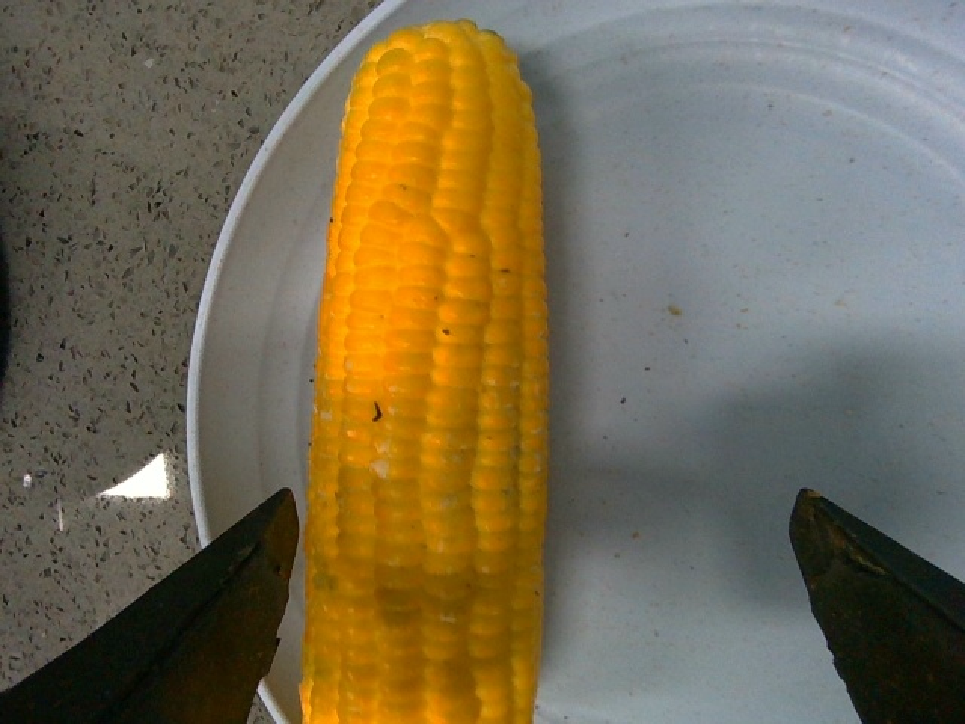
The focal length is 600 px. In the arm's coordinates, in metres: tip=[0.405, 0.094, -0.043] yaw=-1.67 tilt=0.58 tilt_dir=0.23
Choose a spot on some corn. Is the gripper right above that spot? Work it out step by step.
Corn: pixel (427, 460)
Going straight down, the gripper lands at: (535, 495)
Gap right in the picture ≈ -0.018 m
Gap up in the picture ≈ 0.007 m
Picture right, in the arm's axes = (cos(yaw), sin(yaw)) = (cos(-1.67), sin(-1.67)) = (-0.099, -0.995)
Picture up, in the arm's axes = (-sin(yaw), cos(yaw)) = (0.995, -0.099)
Move = gap right × picture right + gap up × picture up = -0.018 × (-0.099, -0.995) + 0.007 × (0.995, -0.099) = (0.009, 0.017) m
New position = tip + move = (0.405, 0.094) + (0.009, 0.017) = (0.414, 0.111) m
Distance to move = √(0.009² + 0.017²) = 0.019 m
Lined up (within 0.02 m)? 0.019 < 0.02, so yes
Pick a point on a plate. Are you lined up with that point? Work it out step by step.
Plate: pixel (756, 159)
Going straight down, the gripper lands at: (535, 495)
Gap right in the picture ≈ 0.043 m
Gap up in the picture ≈ 0.071 m
Picture right, in the arm's axes = (cos(yaw), sin(yaw)) = (cos(-1.67), sin(-1.67)) = (-0.099, -0.995)
Picture up, in the arm's axes = (-sin(yaw), cos(yaw)) = (0.995, -0.099)
Move = gap right × picture right + gap up × picture up = 0.043 × (-0.099, -0.995) + 0.071 × (0.995, -0.099) = (0.066, -0.050) m
New position = tip + move = (0.405, 0.094) + (0.066, -0.050) = (0.471, 0.044) m
Distance to move = √(0.066² + (-0.050)²) = 0.083 m
Lined up (within 0.02 m)? 0.083 ≥ 0.02, so no
